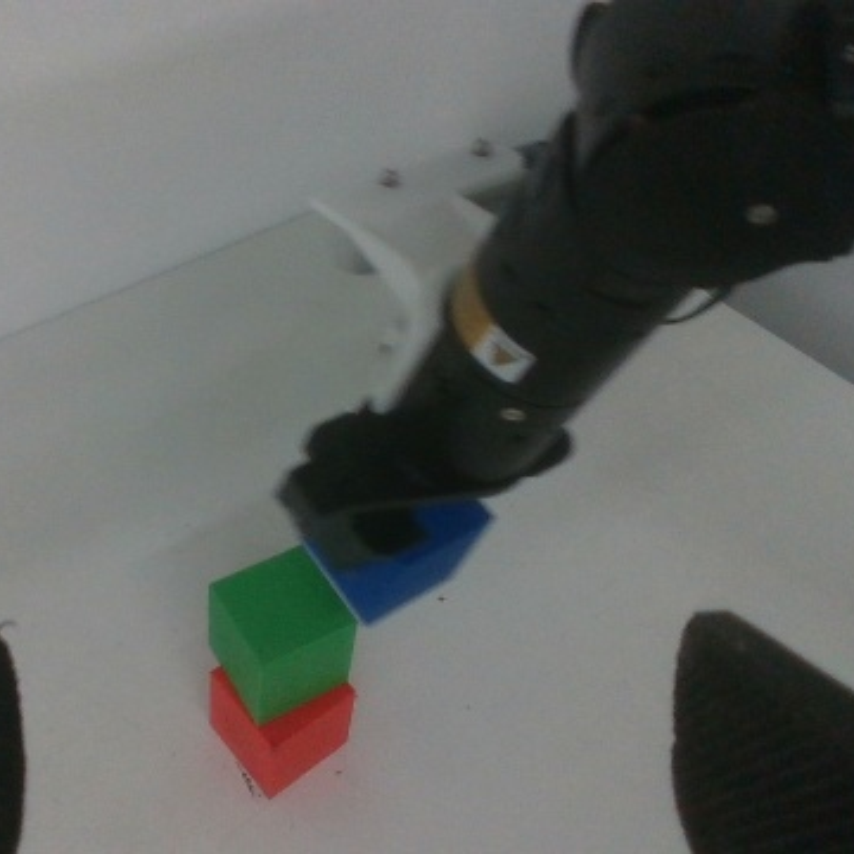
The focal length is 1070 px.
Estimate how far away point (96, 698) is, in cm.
55.9
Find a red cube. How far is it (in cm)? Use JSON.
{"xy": [281, 748], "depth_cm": 49.5}
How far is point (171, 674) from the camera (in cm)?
56.9
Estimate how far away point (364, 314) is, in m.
0.779
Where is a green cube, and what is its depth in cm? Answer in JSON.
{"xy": [281, 617], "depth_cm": 47.4}
